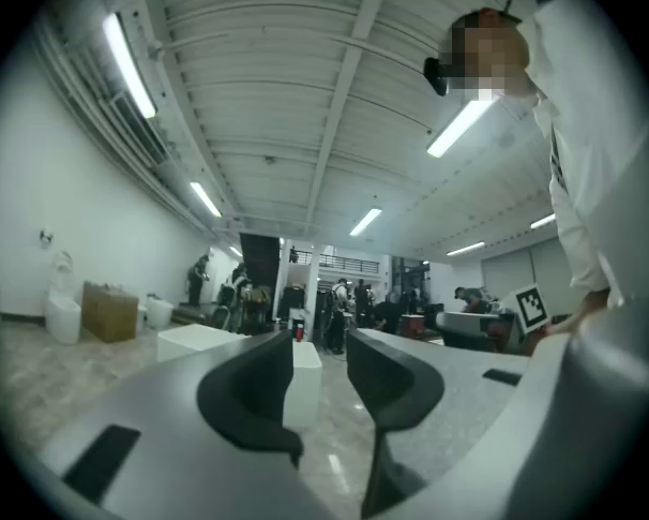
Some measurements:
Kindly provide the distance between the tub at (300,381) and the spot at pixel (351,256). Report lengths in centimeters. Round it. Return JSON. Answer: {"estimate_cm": 586}
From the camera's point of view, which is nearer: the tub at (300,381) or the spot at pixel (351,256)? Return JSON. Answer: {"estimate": "tub at (300,381)"}
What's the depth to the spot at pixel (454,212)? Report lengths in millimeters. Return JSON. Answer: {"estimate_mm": 2737}
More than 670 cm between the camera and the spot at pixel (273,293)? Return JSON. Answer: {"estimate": false}
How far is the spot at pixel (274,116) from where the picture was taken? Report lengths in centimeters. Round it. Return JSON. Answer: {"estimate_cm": 137}
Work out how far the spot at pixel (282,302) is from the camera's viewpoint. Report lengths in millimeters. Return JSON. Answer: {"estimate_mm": 4226}
